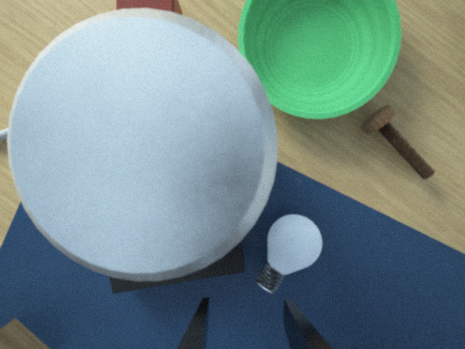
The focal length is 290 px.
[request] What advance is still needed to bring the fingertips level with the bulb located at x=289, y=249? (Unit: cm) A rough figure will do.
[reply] 3
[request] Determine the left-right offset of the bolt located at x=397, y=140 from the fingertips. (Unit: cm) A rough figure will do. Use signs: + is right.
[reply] 9
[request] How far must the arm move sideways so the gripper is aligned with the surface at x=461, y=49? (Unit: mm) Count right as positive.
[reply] 135
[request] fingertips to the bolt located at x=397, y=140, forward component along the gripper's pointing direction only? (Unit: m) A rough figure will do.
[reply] 0.05
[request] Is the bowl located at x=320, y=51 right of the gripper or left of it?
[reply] right
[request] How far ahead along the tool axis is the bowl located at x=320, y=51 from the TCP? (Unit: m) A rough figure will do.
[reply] 0.06
